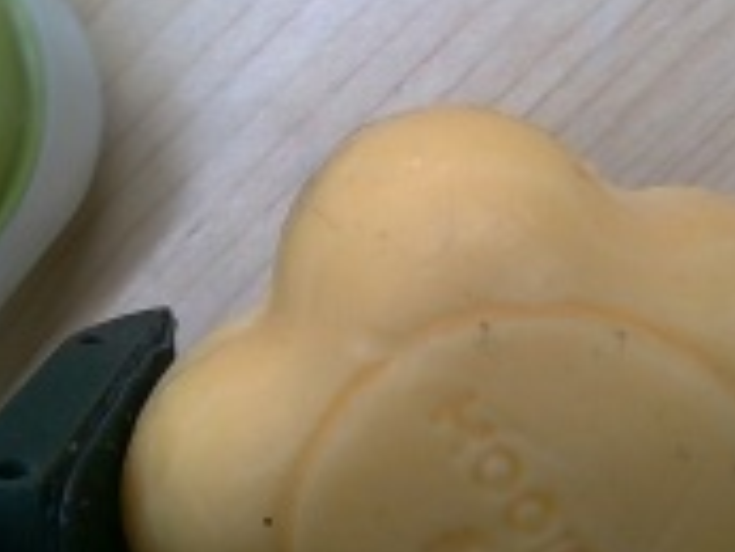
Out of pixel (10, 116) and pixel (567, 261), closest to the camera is pixel (567, 261).
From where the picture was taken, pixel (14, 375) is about 13.7 cm away.
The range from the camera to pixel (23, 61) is 10.0 cm.
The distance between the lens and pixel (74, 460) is 7.3 cm.
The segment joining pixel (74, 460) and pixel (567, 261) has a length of 4.2 cm.
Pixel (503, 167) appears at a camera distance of 6.8 cm.
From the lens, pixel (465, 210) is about 6.6 cm away.
